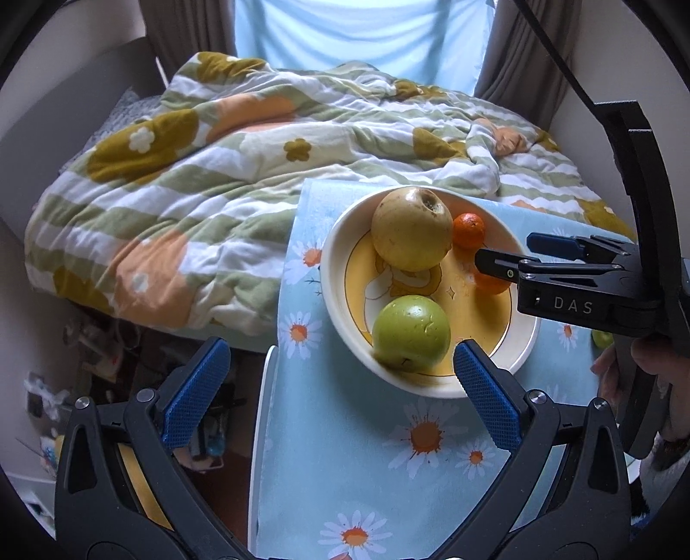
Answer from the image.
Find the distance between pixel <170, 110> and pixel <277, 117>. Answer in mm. approx 374 millimeters
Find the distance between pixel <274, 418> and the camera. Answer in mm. The depth is 164 millimeters.
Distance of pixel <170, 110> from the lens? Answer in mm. Approximately 609 millimeters.
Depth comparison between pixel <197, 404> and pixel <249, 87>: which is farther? That's pixel <249, 87>.
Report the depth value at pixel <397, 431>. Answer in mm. It's about 166 millimeters away.
